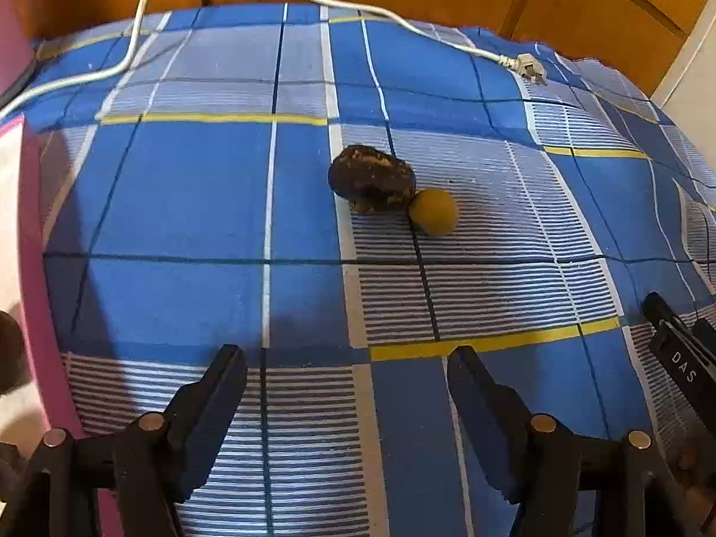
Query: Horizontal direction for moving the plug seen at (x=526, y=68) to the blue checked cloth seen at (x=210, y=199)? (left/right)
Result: Left
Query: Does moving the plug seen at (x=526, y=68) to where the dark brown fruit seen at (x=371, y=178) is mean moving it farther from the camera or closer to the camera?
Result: Closer
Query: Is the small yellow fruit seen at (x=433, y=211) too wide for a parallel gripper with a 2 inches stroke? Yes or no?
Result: No
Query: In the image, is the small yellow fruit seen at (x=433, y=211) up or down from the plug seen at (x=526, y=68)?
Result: Down
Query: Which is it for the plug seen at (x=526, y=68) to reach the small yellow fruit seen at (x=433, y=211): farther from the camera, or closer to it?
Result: Closer
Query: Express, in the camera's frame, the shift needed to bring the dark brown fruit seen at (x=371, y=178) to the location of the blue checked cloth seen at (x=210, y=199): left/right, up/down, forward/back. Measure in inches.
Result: 3.4 inches left, then 0.3 inches down, then 0.4 inches forward
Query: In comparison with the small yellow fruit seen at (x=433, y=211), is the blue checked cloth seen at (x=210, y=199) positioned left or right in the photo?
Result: Left
